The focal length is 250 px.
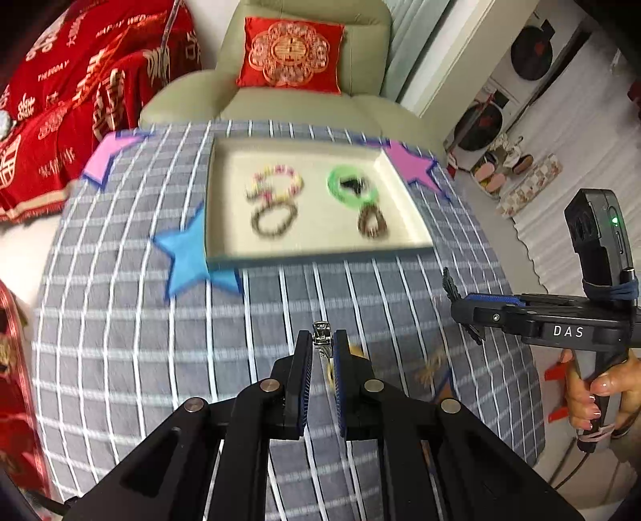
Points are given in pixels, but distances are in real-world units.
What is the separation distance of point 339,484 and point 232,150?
447mm

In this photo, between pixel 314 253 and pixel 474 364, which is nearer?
pixel 314 253

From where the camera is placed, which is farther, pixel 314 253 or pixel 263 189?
pixel 263 189

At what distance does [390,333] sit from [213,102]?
0.739 m

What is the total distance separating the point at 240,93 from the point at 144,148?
1.815 ft

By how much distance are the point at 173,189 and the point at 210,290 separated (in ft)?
0.531

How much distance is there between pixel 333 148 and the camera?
1.222 ft

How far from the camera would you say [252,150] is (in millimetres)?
335

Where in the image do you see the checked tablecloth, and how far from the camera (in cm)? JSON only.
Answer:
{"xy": [120, 321], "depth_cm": 18.5}

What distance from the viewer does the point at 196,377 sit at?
0.624 ft

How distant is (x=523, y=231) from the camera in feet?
5.414

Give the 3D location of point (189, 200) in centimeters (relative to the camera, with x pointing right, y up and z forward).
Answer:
(-17.1, 9.4, 27.3)

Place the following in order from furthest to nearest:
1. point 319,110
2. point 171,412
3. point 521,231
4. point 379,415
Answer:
point 521,231 → point 319,110 → point 171,412 → point 379,415

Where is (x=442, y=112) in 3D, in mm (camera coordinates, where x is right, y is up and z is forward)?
(615, 835, 966)

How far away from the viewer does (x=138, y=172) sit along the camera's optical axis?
0.885ft

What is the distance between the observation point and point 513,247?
1580 millimetres

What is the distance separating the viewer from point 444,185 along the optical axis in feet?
1.563

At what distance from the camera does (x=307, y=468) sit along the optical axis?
17.7 centimetres
